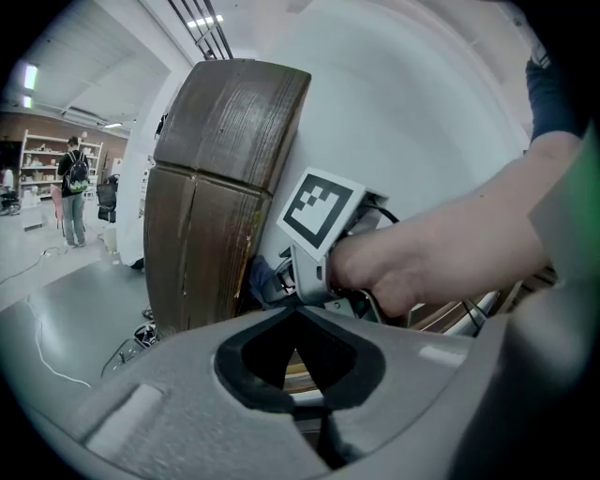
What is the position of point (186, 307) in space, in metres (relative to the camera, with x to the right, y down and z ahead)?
(-0.162, 0.099, 0.158)

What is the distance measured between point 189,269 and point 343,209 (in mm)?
180

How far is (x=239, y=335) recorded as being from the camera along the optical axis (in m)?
0.06

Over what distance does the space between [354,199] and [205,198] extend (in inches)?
5.48

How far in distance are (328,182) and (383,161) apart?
10.23 inches

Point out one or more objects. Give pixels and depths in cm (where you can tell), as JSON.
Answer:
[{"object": "cloth", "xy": [264, 278]}, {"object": "post", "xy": [220, 187], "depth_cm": 12.6}]

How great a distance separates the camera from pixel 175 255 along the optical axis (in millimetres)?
138

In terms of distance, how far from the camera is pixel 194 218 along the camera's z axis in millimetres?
130

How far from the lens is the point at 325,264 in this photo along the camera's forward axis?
0.344ft

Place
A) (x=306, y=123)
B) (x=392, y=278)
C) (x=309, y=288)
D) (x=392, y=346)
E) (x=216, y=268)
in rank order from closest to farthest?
(x=392, y=346), (x=392, y=278), (x=309, y=288), (x=216, y=268), (x=306, y=123)

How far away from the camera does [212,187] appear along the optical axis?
12.5cm

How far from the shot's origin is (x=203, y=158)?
117 mm

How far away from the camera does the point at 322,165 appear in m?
0.26

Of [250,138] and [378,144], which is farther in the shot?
[378,144]

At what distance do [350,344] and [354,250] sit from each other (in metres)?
0.07

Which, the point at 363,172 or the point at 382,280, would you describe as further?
the point at 363,172

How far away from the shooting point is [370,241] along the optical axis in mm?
104

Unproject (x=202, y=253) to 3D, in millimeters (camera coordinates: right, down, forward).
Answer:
(-109, 17, 141)
